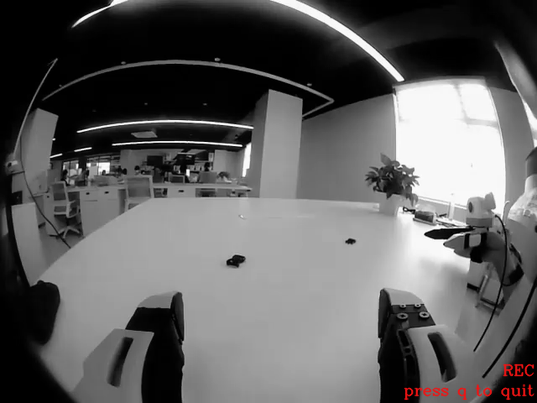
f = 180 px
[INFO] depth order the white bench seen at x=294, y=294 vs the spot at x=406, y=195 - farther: The spot at x=406, y=195
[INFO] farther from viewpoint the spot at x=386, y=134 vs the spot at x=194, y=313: The spot at x=386, y=134
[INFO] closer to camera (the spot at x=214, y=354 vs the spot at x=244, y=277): The spot at x=214, y=354
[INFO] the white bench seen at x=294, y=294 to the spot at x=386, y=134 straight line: 280.0 cm
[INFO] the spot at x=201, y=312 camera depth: 14.8 cm
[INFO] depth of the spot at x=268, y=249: 33.5 cm
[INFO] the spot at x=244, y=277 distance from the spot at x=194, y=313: 9.5 cm
